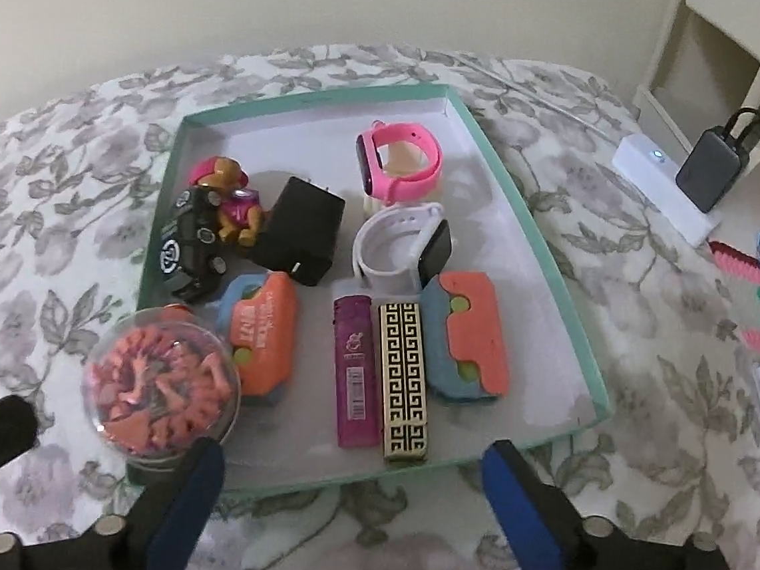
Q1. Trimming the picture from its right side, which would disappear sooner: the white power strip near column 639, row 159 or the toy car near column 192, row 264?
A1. the white power strip

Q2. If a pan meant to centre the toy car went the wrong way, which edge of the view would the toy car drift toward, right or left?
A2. left

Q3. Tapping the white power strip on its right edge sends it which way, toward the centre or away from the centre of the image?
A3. toward the centre

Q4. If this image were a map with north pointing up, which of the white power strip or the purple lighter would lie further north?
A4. the white power strip

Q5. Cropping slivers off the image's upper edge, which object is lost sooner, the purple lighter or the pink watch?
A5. the pink watch

